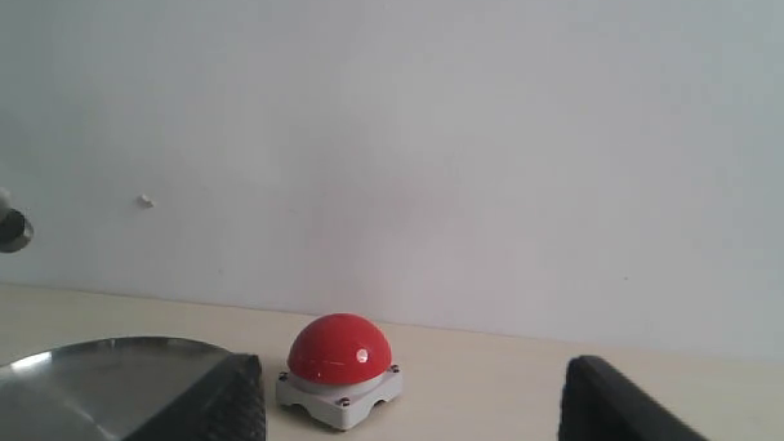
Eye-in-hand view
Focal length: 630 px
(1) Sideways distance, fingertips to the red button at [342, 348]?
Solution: I'd say 5cm left.
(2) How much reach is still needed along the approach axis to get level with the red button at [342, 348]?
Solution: 36cm in the pointing direction.
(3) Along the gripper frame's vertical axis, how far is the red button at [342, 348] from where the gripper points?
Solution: Move 21cm down.
